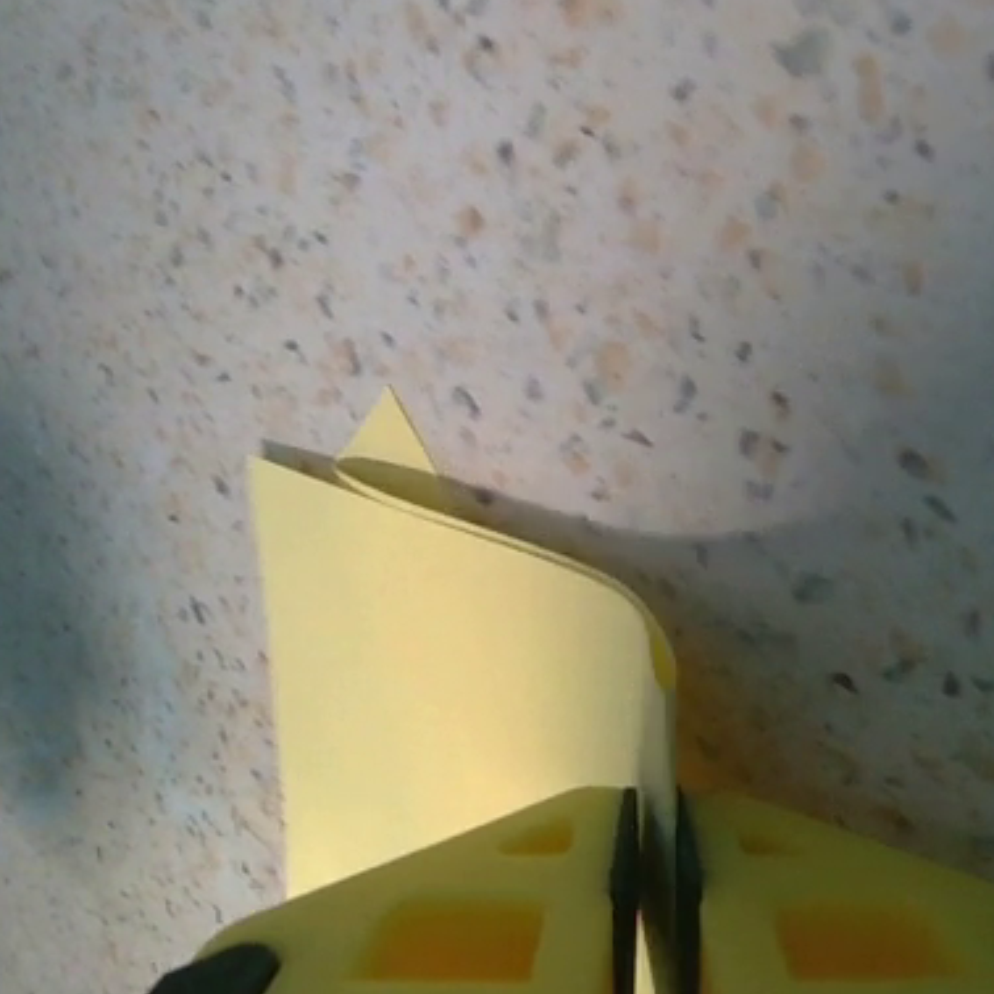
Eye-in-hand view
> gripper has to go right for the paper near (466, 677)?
no
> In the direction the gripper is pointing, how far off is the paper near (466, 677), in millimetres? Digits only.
29
